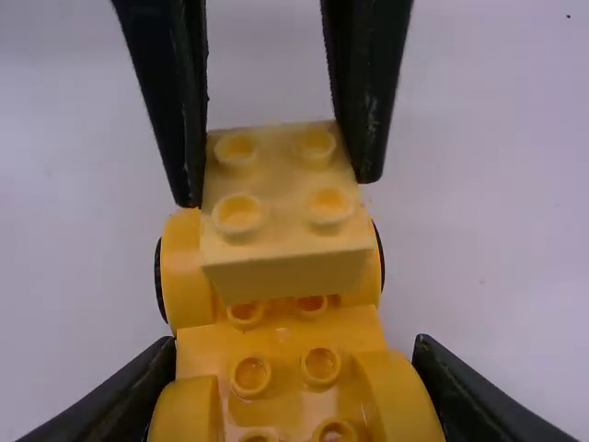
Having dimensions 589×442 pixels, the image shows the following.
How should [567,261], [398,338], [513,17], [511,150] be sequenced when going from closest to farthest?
[398,338]
[567,261]
[511,150]
[513,17]

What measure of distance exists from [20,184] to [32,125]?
0.123 ft

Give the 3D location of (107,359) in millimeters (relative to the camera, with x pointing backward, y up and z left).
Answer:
(-104, -39, 55)

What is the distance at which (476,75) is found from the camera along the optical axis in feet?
0.68

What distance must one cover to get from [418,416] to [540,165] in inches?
5.69

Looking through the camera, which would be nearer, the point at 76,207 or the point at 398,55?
the point at 398,55

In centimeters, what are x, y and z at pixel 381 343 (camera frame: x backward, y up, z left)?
(-8.6, -2.8, -2.0)

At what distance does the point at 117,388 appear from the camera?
2.62 inches

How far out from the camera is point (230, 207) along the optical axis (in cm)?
6.9

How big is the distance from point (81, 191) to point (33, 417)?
8.1 cm

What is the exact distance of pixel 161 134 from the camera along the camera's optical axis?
6.2 centimetres

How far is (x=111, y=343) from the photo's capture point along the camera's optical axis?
4.22 inches

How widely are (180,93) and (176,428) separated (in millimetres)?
60

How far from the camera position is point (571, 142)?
0.17 metres

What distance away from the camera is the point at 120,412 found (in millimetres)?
64

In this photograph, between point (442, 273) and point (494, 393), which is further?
point (442, 273)

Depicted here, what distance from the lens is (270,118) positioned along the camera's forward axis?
17.4cm

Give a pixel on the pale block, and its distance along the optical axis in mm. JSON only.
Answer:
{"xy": [281, 207], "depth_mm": 71}
